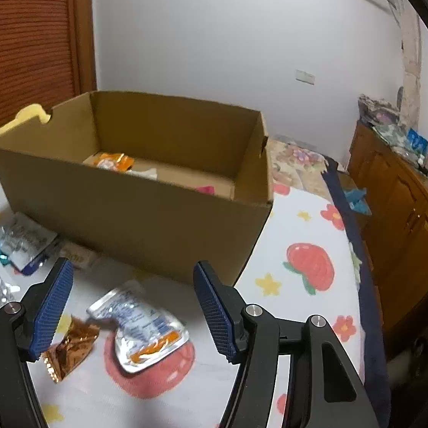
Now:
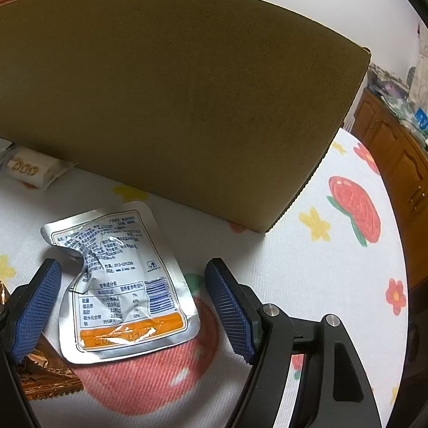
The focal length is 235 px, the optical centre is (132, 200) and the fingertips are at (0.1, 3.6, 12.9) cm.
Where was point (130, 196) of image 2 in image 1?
[141, 275]
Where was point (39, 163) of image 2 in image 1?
[83, 253]
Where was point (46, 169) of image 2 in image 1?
[88, 258]
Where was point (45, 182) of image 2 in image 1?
[88, 266]
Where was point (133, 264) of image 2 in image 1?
[143, 314]
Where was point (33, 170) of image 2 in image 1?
[80, 259]
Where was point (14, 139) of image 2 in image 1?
[58, 231]
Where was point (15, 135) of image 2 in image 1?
[58, 228]
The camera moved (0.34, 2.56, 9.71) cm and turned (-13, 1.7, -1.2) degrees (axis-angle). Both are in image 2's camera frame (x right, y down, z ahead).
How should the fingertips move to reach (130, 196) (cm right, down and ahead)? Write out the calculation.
Match in image 1: (141, 275)
Lens distortion: too large to triangulate
Depth ≈ 15.1 cm
Right of the camera = (x − centre x) × depth ÷ focal length = (130 − 132) × 15.1 ÷ 235 = -0.1 cm
Down from the camera = (y − centre y) × depth ÷ focal length = (196 − 200) × 15.1 ÷ 235 = -0.3 cm
Offset = (right, down, depth) − fingertips = (-0.1, -0.3, 15.1) − (0.1, 3.6, 12.9) = (-0.2, -3.9, 2.2) cm
Would the fingertips close on that exact spot? no
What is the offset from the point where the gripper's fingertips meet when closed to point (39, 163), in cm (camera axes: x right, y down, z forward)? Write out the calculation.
Match in image 1: (83, 253)
Lens distortion: too large to triangulate
Depth ≈ 15.1 cm
Right of the camera ≈ -6.4 cm
Down from the camera ≈ -2.6 cm
Offset = (right, down, depth) − fingertips = (-6.4, -2.6, 15.1) − (0.1, 3.6, 12.9) = (-6.5, -6.2, 2.2) cm
Would the fingertips close on that exact spot? no
